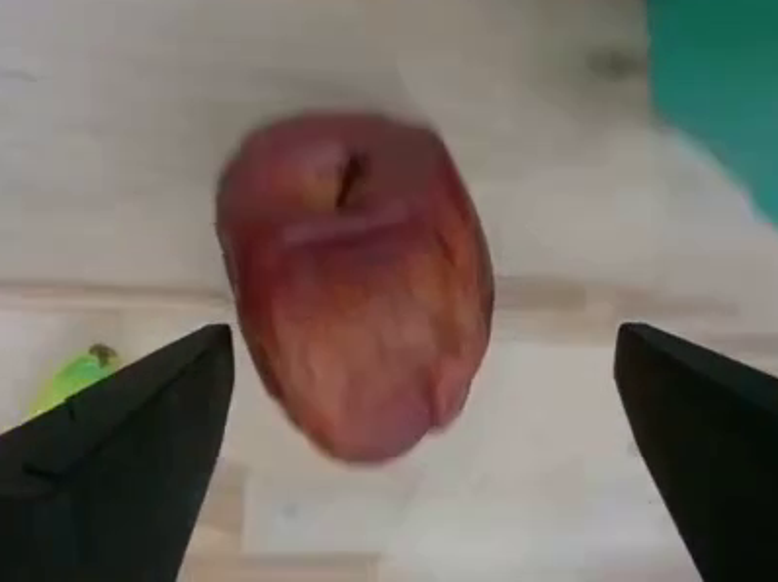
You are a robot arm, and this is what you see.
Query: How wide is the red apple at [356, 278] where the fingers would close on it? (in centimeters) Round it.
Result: 5 centimeters
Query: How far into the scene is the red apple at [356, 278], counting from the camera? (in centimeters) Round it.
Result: 12 centimeters
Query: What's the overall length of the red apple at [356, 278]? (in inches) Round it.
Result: 3 inches
